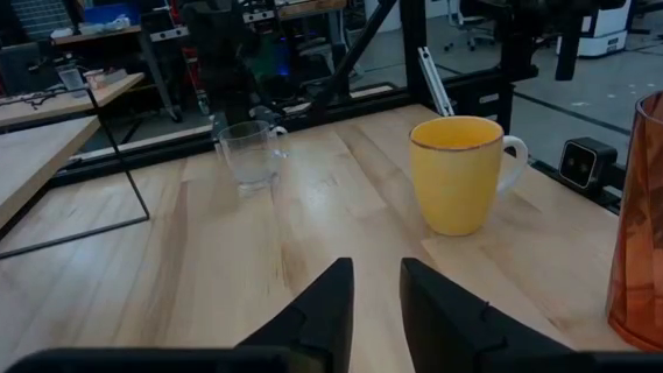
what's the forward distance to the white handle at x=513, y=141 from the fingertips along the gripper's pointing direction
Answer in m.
Approximately 0.291m
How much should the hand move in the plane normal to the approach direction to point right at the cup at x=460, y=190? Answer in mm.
Right 94mm and down 45mm
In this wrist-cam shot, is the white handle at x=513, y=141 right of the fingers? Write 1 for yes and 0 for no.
1
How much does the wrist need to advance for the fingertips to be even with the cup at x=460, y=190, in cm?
Approximately 24.5cm
